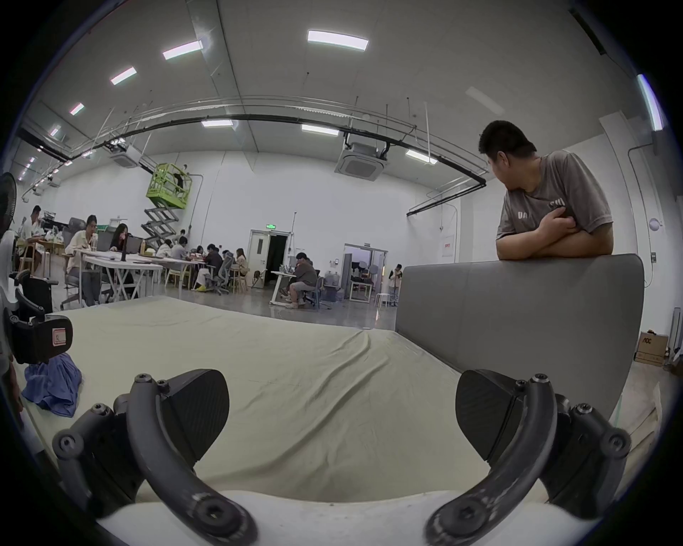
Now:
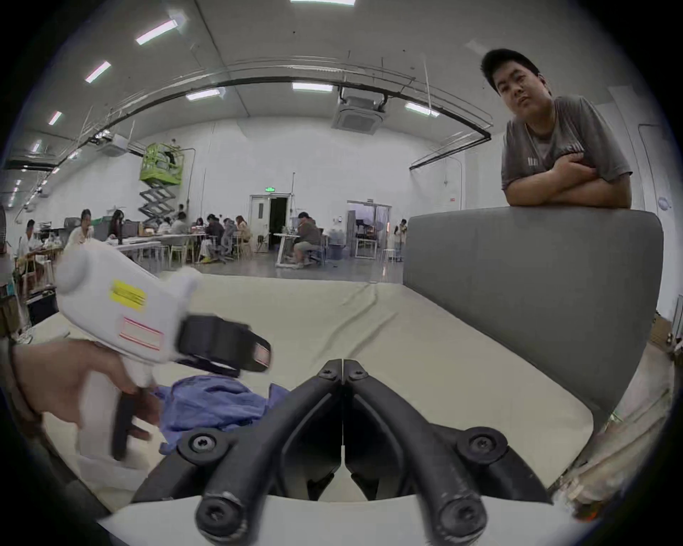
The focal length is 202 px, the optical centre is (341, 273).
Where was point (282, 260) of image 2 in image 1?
[277, 298]
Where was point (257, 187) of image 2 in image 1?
[259, 222]
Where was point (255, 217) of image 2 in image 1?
[254, 252]
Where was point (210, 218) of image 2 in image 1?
[210, 247]
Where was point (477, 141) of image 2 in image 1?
[472, 188]
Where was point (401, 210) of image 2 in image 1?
[397, 255]
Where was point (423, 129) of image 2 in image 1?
[422, 176]
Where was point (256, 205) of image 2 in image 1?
[256, 240]
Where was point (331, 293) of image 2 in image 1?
[324, 338]
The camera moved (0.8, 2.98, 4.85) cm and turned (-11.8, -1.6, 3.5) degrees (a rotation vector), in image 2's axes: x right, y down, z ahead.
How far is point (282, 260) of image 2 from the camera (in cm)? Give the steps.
Match in image 1: (277, 298)
Lens distortion: small
With the camera's turn undone = (277, 298) rotated by (11.8, 1.6, -3.5) degrees = (284, 260)
Shift in x = 284 − 282 = 2 px, too small to triangulate
Depth ≈ 456.9 cm
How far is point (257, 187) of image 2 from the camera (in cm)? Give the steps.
Match in image 1: (259, 222)
Lens distortion: too large to triangulate
Depth ≈ 633.9 cm
